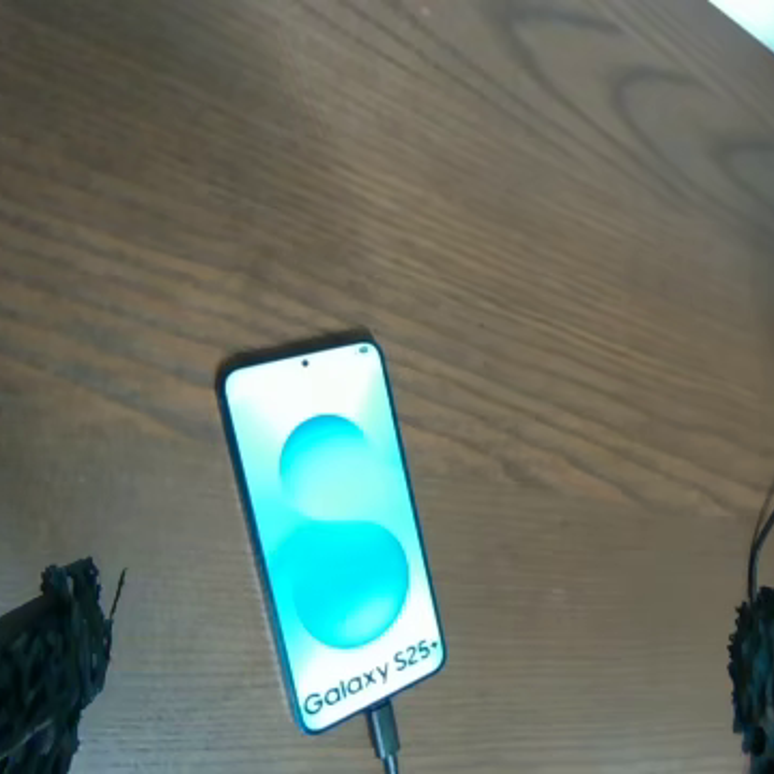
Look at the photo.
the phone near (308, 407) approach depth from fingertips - 18.9 cm.
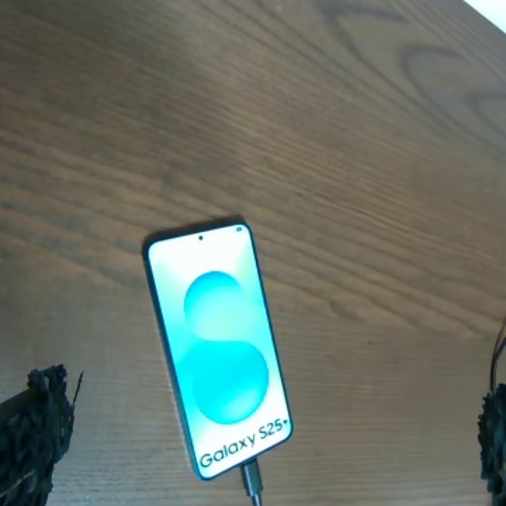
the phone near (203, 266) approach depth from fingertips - 18.9 cm.
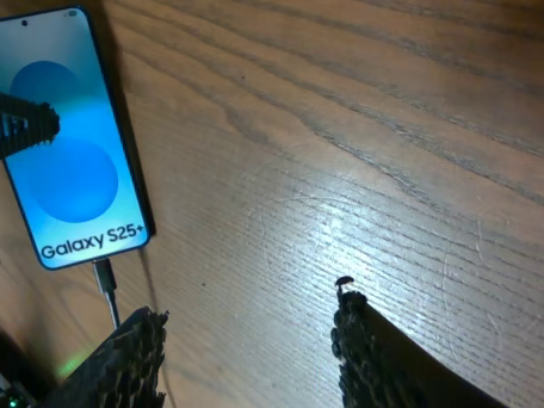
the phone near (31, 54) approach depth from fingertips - 16.1 cm.
